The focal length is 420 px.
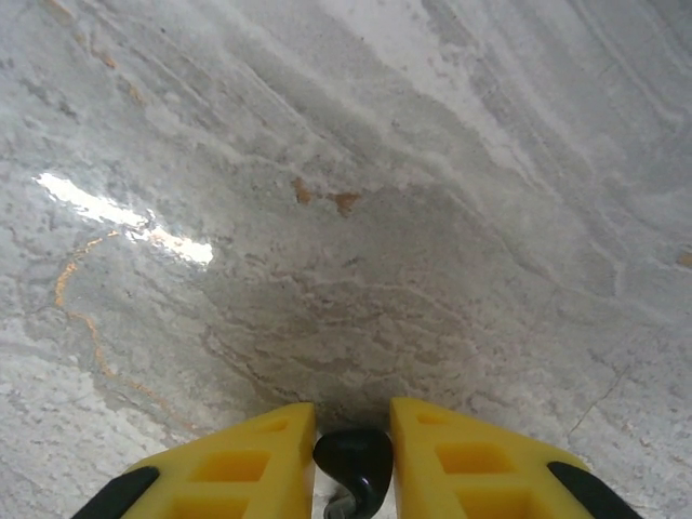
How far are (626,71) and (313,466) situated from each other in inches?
3.68

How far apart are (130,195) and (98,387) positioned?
43 millimetres

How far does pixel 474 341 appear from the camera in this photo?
86 mm

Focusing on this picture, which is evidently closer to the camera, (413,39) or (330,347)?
(413,39)

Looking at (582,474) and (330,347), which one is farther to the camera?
(330,347)

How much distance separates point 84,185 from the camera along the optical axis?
0.07m

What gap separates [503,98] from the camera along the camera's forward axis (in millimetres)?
69

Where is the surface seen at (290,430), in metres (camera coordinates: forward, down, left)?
(0.076, 0.031, 0.010)

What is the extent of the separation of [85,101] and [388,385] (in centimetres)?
7.7

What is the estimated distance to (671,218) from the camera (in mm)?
78

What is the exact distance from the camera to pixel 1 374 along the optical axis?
0.09 m

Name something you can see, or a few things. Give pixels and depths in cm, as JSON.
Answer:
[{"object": "black earbud", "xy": [356, 464], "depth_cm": 8.7}]

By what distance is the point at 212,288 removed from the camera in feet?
0.26

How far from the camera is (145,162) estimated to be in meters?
0.07

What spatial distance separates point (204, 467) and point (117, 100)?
6.1 centimetres

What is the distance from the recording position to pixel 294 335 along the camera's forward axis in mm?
85

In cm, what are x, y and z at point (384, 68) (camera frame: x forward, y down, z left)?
(6.7, -3.0, -0.6)
